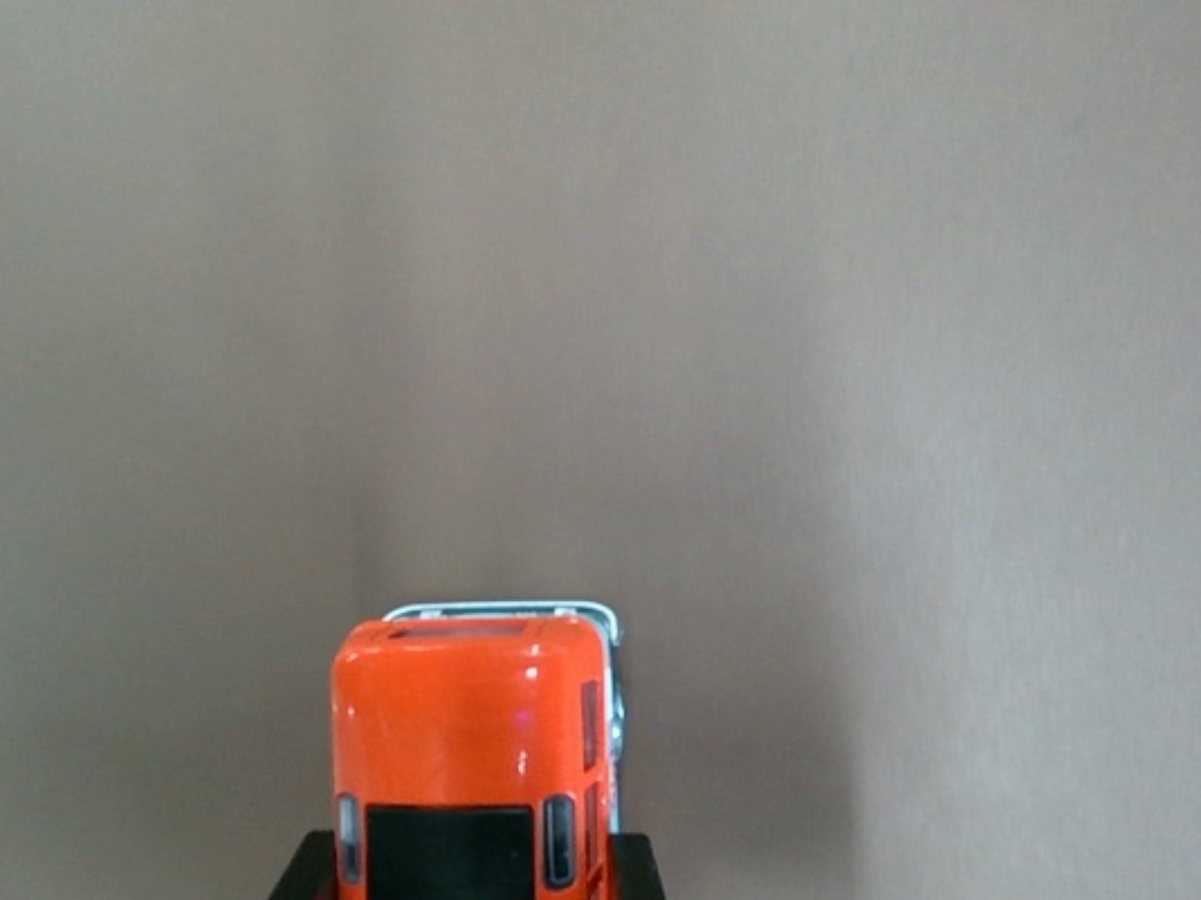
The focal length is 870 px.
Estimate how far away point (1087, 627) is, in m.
0.160
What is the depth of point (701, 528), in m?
0.179
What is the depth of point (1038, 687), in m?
0.162
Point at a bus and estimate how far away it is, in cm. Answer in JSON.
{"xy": [474, 708], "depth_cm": 13.1}
